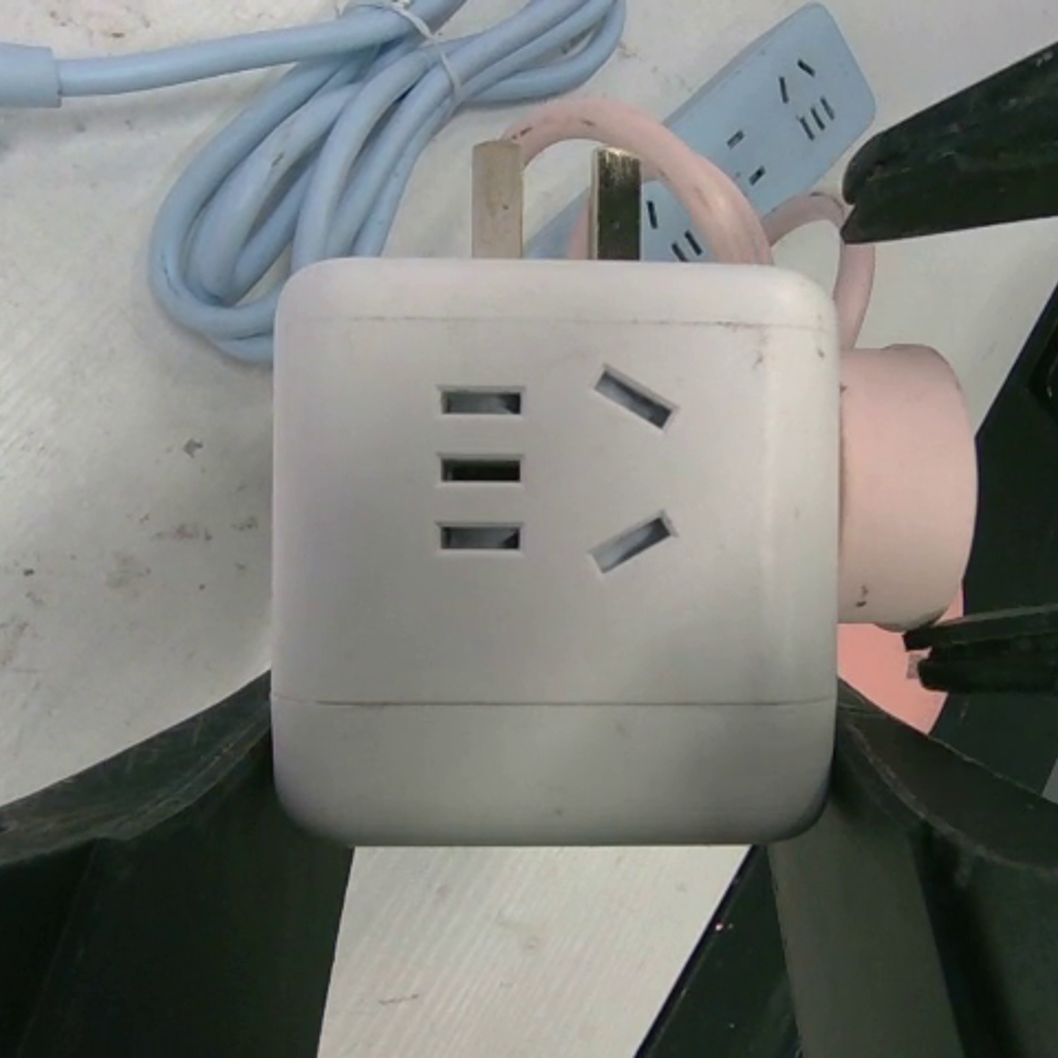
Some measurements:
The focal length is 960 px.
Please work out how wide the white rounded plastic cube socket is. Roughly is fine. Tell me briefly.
Just about 55 mm.
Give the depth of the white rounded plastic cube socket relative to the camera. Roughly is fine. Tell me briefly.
Approximately 90 mm.
